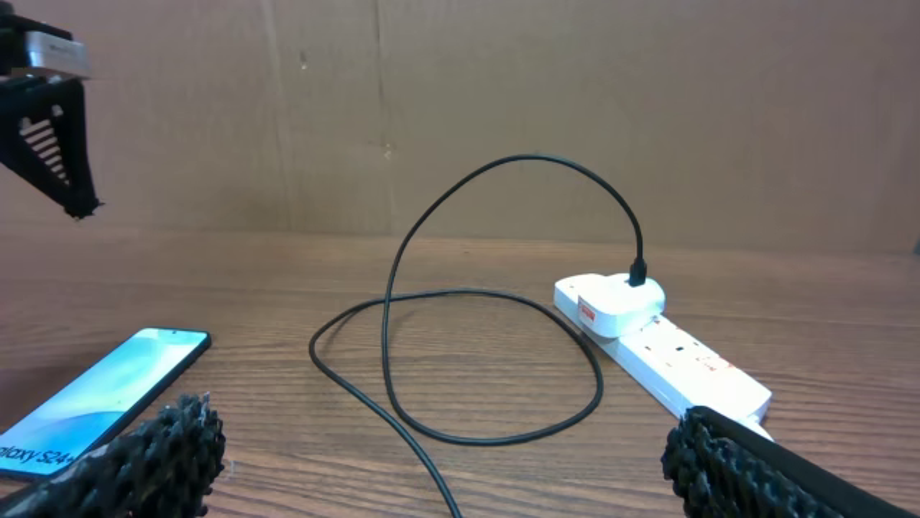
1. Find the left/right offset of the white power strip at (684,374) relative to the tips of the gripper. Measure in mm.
Looks like 167 mm to the right.
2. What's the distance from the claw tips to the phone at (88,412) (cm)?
Roughly 37.3 cm.
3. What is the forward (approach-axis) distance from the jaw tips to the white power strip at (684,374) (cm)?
Around 20.4 cm to go.
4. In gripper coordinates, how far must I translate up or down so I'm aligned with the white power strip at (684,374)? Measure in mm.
You'd move 149 mm down.
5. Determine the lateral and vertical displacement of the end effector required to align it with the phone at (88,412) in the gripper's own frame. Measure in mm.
Shift 271 mm to the left and 174 mm down.
